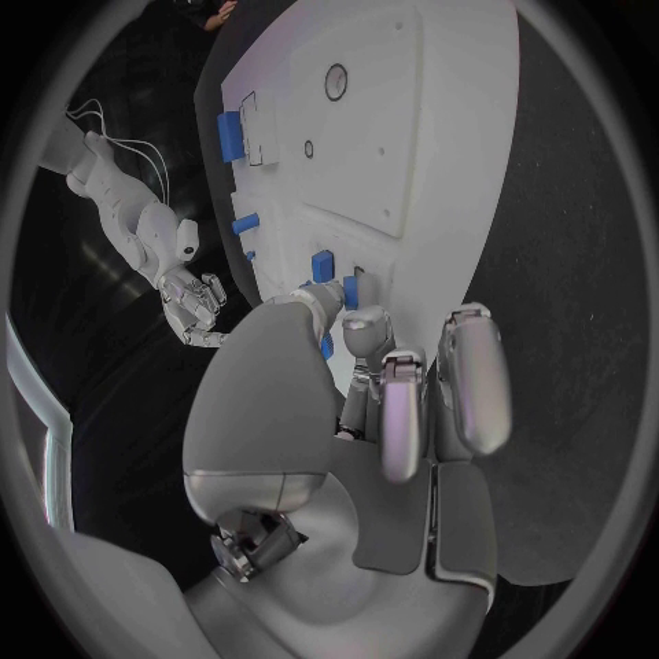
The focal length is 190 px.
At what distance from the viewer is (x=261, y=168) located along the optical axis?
0.646 ft

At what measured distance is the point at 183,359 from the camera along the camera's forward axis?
748 millimetres

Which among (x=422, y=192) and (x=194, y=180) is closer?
(x=422, y=192)

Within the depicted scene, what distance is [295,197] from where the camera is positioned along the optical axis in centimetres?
17.5

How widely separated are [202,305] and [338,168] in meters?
0.259

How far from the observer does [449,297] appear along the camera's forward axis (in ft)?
0.354

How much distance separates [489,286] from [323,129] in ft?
0.473

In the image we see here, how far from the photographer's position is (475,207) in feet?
0.242

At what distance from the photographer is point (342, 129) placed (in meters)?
0.101

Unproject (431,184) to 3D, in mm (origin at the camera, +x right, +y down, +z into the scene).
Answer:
(57, -67, 86)

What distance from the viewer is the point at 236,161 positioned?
0.782 feet

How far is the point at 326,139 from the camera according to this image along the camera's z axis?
11.3 centimetres

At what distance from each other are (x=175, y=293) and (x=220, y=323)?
2.316 ft

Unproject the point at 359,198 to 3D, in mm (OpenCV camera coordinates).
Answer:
(19, -74, 119)

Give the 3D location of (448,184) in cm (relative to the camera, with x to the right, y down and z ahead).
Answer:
(6.4, -6.4, 7.9)

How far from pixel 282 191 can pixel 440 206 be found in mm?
171

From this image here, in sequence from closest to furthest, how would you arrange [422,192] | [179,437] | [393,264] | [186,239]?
[422,192], [393,264], [186,239], [179,437]

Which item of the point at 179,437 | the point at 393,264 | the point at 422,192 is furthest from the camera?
the point at 179,437

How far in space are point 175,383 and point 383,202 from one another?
98.7 centimetres

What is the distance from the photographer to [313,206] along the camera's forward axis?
163mm

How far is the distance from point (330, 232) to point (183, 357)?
0.964 metres

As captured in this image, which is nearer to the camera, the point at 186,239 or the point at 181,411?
the point at 186,239

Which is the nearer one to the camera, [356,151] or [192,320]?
[356,151]
